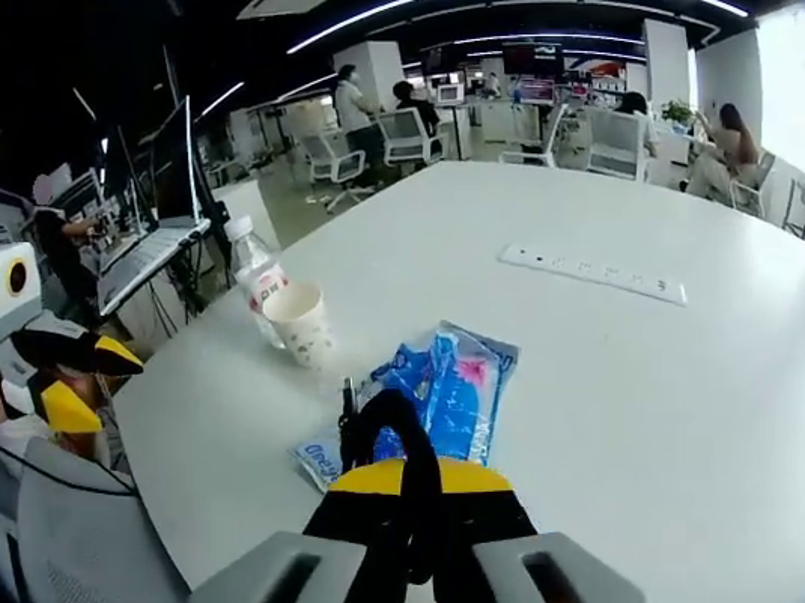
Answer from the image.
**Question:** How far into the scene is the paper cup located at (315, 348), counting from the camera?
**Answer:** It's about 340 mm away.

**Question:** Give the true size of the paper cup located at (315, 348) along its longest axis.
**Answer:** I'd say 101 mm.

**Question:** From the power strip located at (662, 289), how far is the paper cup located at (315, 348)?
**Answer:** Around 470 mm.

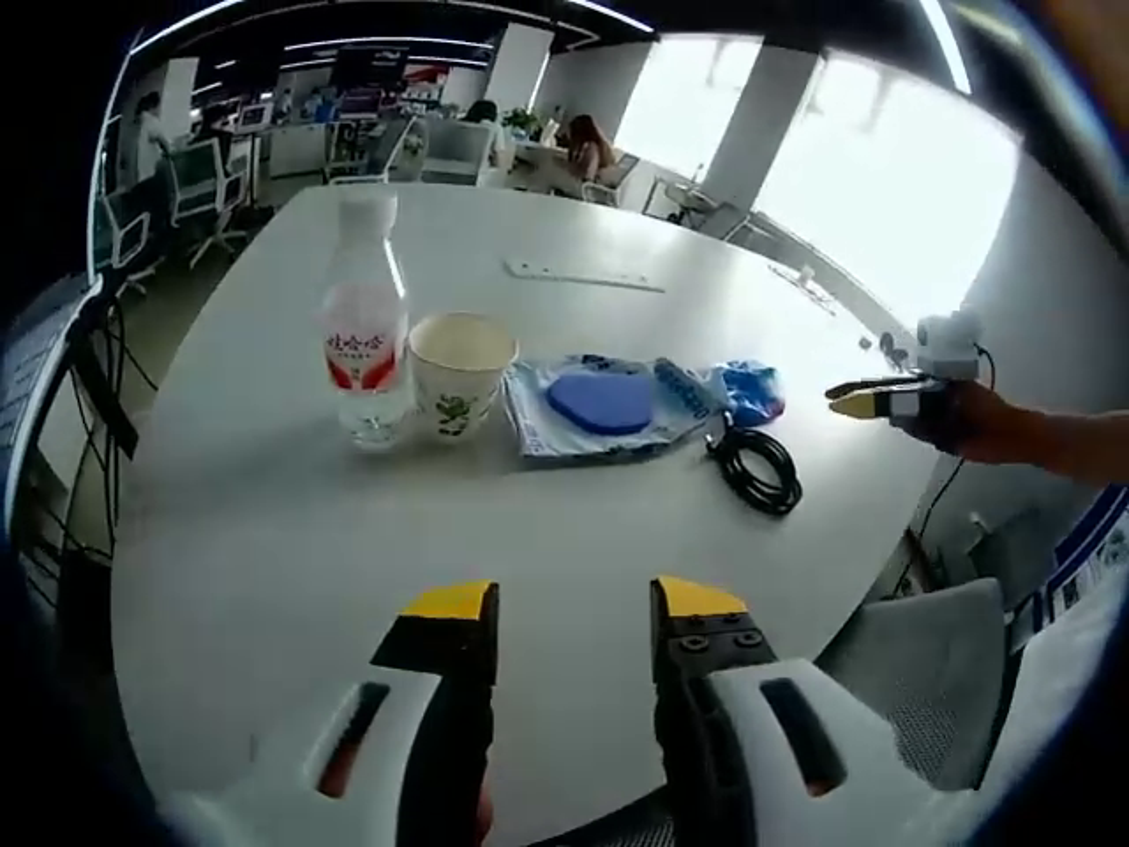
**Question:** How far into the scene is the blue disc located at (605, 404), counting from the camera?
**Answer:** It's about 341 mm away.

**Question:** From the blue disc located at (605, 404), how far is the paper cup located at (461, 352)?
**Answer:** Around 142 mm.

